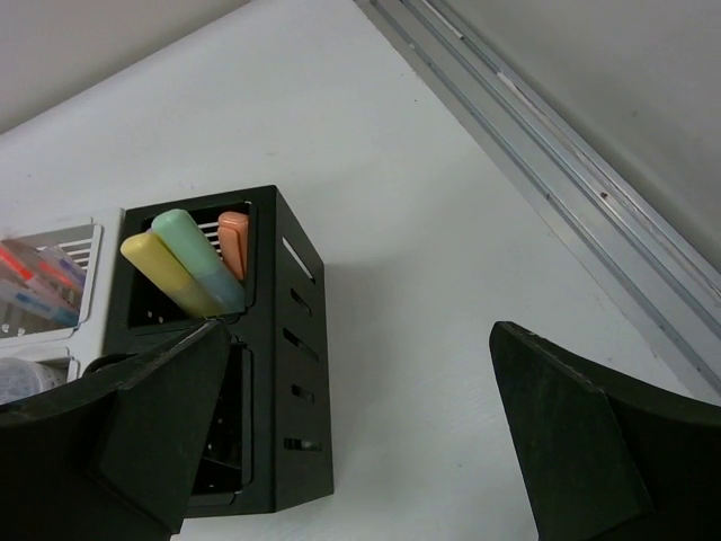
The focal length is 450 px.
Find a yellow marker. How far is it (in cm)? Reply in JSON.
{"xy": [143, 248], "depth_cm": 26.1}
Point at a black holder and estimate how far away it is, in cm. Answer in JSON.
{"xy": [266, 462], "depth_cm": 21.8}
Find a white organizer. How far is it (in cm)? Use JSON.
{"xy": [88, 237], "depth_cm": 30.8}
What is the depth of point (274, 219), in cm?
27.6
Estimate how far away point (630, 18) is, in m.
0.354
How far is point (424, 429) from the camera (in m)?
0.331
